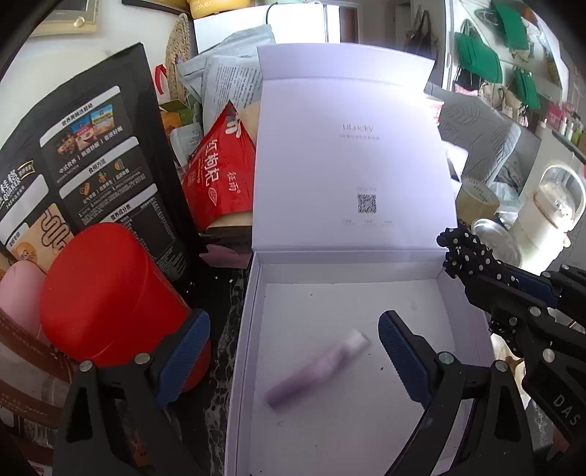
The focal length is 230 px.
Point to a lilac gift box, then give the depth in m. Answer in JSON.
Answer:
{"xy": [242, 329], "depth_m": 0.163}

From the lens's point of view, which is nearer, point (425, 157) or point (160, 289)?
point (160, 289)

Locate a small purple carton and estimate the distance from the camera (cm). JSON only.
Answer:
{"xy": [316, 368], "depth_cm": 18.7}

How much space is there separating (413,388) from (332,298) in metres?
0.169

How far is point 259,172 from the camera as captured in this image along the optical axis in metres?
0.217

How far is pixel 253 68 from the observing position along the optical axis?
256 mm

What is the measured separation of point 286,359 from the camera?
0.195 m

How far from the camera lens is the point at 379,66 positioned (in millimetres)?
198

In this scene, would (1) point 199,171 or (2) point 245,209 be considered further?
(1) point 199,171

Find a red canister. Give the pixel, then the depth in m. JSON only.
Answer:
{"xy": [106, 300], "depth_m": 0.087}

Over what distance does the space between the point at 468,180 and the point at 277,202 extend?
379mm

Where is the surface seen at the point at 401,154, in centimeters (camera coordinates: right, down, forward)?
(12.0, -10.2, 21.0)

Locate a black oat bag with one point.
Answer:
[84, 157]

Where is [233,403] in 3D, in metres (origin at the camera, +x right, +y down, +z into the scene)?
(-0.040, 0.107, 0.124)

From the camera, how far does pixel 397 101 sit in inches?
8.49

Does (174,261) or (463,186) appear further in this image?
(463,186)

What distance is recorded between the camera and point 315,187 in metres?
0.212

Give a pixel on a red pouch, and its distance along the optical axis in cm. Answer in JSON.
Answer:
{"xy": [219, 171], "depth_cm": 22.5}

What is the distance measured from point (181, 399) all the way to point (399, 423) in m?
0.210

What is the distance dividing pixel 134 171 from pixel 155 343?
0.140 metres

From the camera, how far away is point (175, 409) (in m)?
0.159

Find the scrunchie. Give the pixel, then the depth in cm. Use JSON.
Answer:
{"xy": [465, 253], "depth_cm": 9.8}

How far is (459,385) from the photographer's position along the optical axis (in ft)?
0.161
